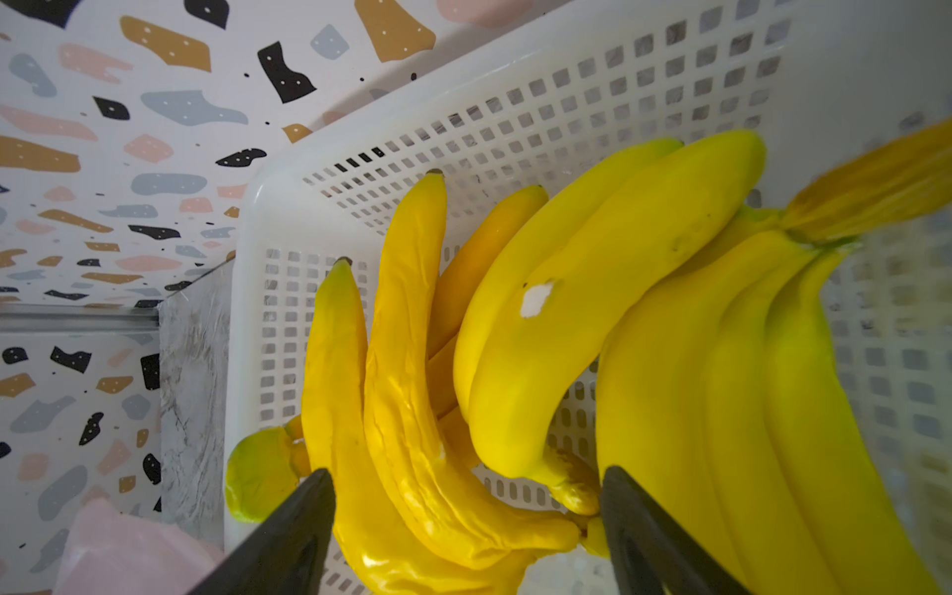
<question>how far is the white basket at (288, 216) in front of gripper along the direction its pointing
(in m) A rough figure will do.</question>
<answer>0.17 m</answer>
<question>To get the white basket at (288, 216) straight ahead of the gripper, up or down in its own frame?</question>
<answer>up</answer>
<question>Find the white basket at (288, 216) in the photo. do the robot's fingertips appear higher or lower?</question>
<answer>lower</answer>
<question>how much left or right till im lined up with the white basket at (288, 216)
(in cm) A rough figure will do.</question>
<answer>left by 13 cm</answer>
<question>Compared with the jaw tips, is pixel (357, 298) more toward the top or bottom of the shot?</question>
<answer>top</answer>
